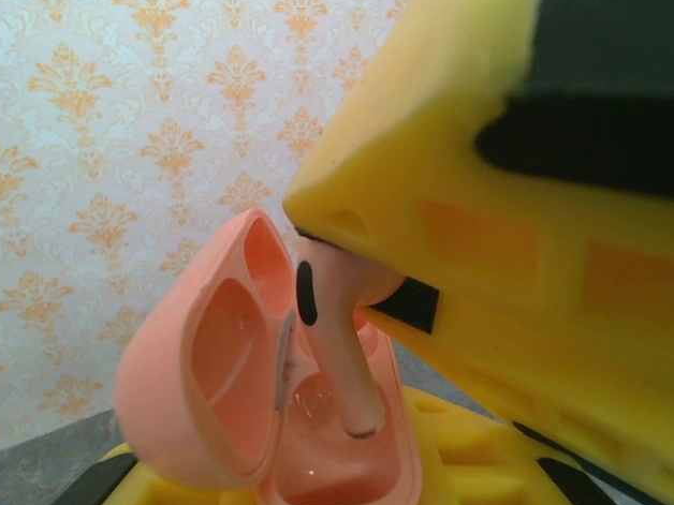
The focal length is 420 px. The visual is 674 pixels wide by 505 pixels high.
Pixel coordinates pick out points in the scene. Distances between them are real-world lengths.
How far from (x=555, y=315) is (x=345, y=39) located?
48.5 cm

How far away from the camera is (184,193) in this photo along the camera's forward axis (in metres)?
0.427

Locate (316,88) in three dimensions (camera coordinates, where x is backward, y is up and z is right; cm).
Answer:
(-46.4, 18.1, -2.3)

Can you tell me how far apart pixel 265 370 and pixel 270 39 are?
419mm

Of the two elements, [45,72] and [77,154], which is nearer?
[45,72]

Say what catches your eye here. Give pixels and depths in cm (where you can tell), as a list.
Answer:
- coral-red earbud (335,338): 5.5 cm
- coral-red charging case (222,370)

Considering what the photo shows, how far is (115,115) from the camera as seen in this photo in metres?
0.365

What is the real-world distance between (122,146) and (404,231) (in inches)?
15.90

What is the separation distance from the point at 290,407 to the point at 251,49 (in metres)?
0.414

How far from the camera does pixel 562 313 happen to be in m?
0.036

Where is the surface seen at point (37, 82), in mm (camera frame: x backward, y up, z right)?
(-325, 134, -236)

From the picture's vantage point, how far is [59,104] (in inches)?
13.32

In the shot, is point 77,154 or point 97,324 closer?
point 77,154

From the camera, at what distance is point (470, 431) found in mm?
69

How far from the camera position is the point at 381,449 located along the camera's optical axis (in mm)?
62

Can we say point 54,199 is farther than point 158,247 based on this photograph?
No

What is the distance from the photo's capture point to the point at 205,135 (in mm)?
416

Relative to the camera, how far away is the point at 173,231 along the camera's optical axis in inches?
17.20
